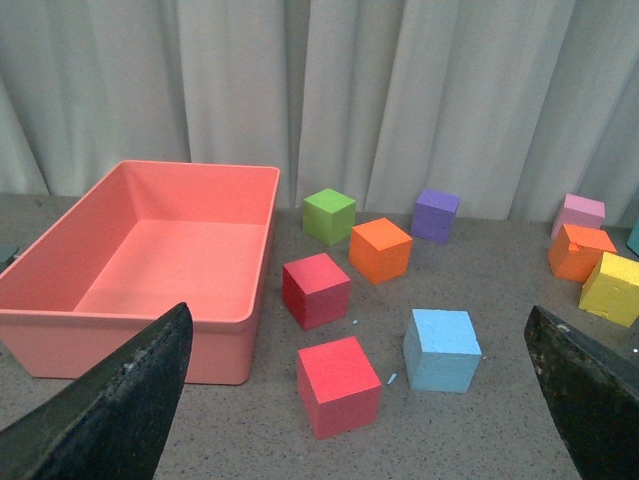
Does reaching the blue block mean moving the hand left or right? Right.
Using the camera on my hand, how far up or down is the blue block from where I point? Down 212 mm.
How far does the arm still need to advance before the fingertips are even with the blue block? 206 mm.
